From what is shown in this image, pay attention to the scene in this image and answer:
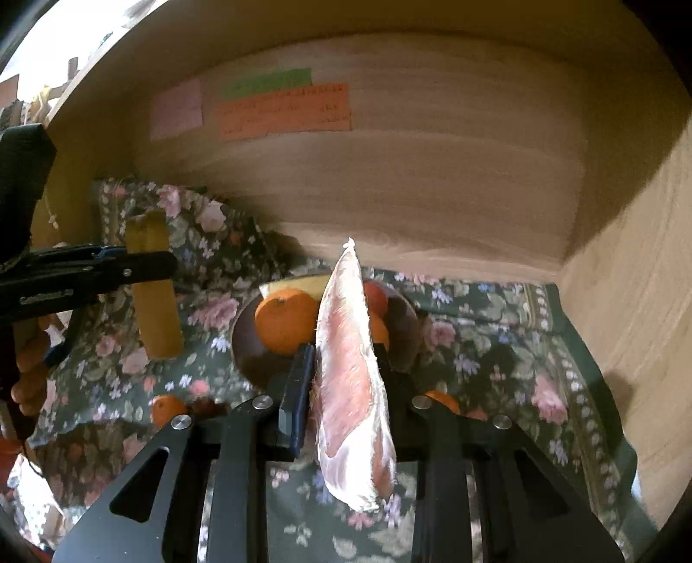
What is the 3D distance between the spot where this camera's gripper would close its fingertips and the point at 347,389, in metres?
0.047

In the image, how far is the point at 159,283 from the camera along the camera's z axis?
0.151 m

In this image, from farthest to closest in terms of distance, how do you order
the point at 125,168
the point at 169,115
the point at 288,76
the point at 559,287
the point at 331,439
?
the point at 125,168
the point at 169,115
the point at 559,287
the point at 288,76
the point at 331,439

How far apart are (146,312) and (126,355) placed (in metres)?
0.173

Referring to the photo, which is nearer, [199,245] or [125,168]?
[199,245]

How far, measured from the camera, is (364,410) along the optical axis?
73mm

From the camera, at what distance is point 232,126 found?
31.9 centimetres

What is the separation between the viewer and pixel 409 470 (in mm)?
159

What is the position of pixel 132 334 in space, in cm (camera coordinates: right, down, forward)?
(-28.1, 6.4, 27.9)

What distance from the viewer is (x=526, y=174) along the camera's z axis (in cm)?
24.7

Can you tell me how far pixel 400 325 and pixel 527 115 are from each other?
29.4cm

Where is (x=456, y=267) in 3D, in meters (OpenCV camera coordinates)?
(0.165, -0.027, 0.350)

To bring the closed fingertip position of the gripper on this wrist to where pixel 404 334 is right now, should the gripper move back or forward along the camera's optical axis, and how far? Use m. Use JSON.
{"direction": "forward", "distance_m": 0.131}

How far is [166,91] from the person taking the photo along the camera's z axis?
292 mm

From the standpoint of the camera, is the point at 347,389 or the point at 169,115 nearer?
the point at 347,389

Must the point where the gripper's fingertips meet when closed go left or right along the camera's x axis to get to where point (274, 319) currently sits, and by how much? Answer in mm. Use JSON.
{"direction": "left", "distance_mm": 59}

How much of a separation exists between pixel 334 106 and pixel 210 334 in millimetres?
315

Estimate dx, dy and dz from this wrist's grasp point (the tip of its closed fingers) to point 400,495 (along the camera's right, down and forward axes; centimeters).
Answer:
(4.1, 10.9, 1.2)

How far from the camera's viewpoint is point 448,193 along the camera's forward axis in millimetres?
299

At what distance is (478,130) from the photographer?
0.791 feet

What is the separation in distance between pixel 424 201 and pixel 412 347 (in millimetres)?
184

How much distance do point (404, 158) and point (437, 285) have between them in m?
0.169

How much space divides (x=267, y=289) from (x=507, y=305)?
292 millimetres

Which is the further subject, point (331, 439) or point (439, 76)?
point (439, 76)

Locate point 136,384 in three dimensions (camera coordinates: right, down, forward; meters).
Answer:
(-0.221, 0.106, 0.215)

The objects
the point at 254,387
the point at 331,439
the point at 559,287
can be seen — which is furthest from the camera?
the point at 559,287

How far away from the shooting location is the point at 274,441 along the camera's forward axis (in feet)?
0.215
